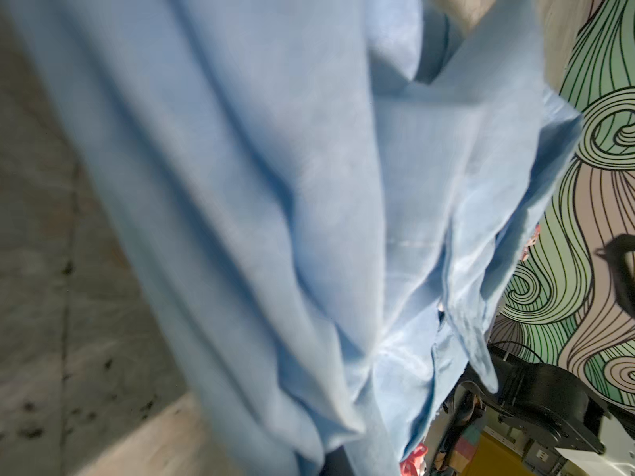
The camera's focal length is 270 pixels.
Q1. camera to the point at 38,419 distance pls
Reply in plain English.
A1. 55 millimeters.

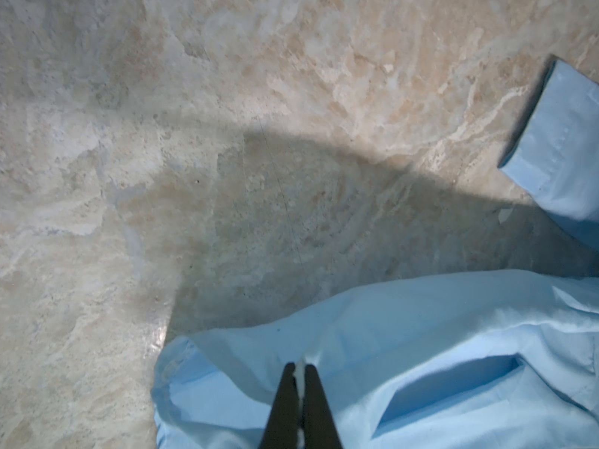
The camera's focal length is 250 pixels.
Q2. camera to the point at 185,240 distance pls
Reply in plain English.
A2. 179 millimeters.

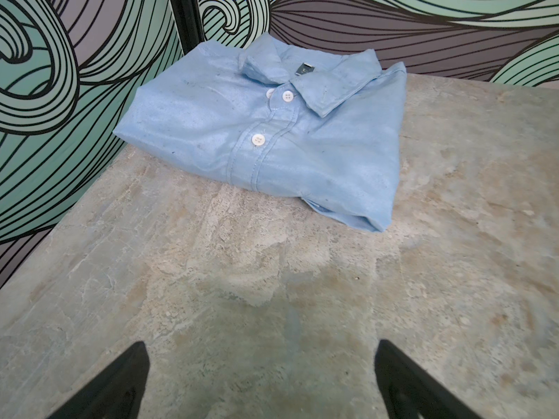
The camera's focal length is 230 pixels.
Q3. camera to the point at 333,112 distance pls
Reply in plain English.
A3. 235 millimeters.

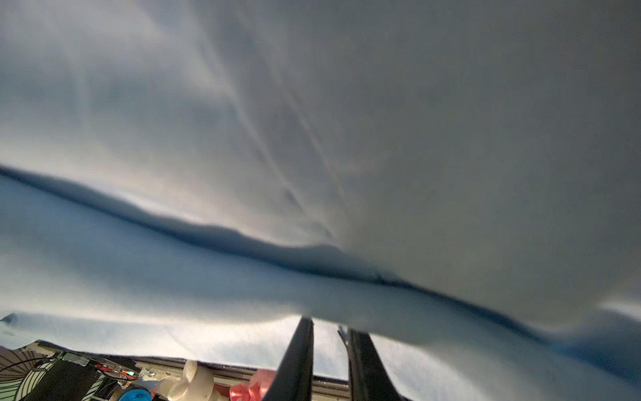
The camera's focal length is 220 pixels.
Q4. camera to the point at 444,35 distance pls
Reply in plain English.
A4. 49 millimeters.

